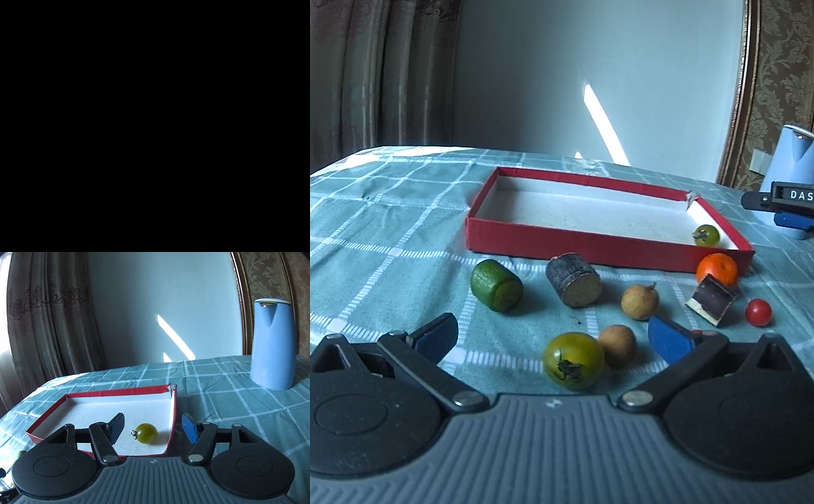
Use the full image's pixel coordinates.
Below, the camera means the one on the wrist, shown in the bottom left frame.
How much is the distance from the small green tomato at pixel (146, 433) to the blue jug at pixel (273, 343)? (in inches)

About 13.6 inches apart.

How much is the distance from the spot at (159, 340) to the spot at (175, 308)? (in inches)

About 11.2 inches apart.

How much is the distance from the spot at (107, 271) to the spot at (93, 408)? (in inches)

About 49.0 inches apart.

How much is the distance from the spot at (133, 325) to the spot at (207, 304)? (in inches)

About 23.8 inches apart.

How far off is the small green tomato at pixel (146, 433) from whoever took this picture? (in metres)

0.206 metres or so.

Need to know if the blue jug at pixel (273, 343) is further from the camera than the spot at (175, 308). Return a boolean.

false

